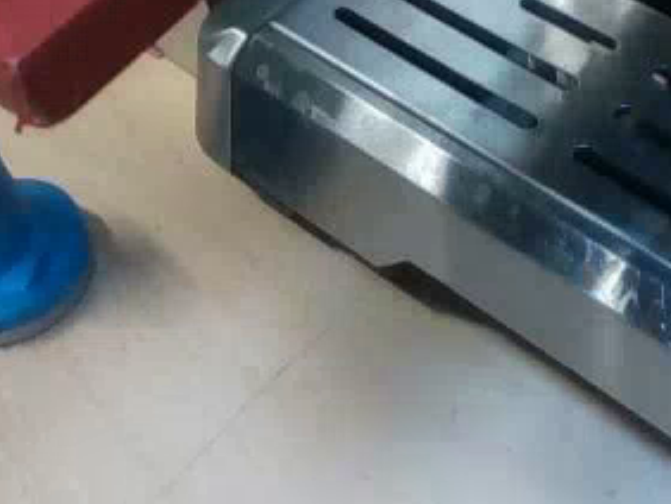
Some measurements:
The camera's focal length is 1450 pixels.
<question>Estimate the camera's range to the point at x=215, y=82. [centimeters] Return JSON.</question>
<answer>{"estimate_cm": 38.7}</answer>
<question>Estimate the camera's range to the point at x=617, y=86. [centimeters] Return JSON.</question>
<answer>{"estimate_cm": 34.9}</answer>
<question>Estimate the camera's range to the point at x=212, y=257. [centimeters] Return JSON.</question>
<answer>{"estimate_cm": 40.7}</answer>
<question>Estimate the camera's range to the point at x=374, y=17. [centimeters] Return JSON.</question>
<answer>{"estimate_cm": 37.5}</answer>
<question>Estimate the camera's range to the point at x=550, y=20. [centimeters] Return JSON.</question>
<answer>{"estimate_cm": 36.5}</answer>
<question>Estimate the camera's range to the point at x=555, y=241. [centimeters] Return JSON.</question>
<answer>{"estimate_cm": 32.8}</answer>
